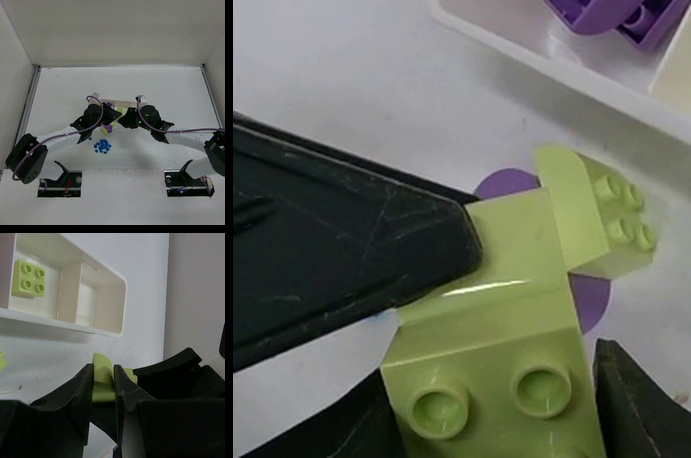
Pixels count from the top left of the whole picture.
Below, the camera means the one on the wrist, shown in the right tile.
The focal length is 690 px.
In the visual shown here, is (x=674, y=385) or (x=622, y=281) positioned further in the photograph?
(x=622, y=281)

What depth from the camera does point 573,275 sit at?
23.4 cm

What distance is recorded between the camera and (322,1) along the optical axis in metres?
0.407

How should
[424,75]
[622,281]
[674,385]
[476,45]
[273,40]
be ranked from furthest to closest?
[273,40] → [424,75] → [476,45] → [622,281] → [674,385]

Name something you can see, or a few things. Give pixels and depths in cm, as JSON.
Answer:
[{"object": "yellow-green held brick", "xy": [506, 444], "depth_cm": 10.6}]

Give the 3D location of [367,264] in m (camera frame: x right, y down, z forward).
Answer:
(-0.015, 0.006, 0.117)

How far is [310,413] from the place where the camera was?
36.2cm

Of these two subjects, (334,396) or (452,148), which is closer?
(452,148)

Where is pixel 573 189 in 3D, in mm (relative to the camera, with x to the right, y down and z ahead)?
(38, -13, 232)

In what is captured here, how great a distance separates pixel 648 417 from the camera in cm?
9.5

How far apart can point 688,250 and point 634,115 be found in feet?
0.226

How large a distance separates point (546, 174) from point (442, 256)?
5.17 inches

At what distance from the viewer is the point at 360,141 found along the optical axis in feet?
1.199

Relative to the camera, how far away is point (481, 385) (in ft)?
0.348

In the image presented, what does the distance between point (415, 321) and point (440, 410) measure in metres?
0.018

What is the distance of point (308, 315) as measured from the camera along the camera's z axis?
0.386 feet

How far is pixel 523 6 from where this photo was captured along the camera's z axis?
27.5cm

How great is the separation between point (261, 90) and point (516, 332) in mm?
369
